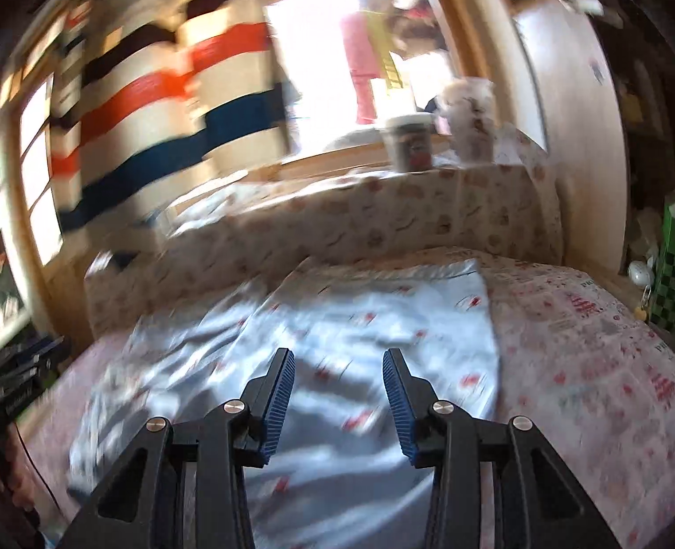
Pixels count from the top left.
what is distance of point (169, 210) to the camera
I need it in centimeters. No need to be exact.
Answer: It's 53 cm away.
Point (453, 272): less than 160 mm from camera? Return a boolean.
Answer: False
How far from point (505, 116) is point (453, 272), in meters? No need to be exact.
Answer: The distance is about 0.44 m.
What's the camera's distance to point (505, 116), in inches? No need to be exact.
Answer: 18 in from the camera.
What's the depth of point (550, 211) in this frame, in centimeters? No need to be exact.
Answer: 39 cm or so.
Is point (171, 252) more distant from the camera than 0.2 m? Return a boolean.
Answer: True
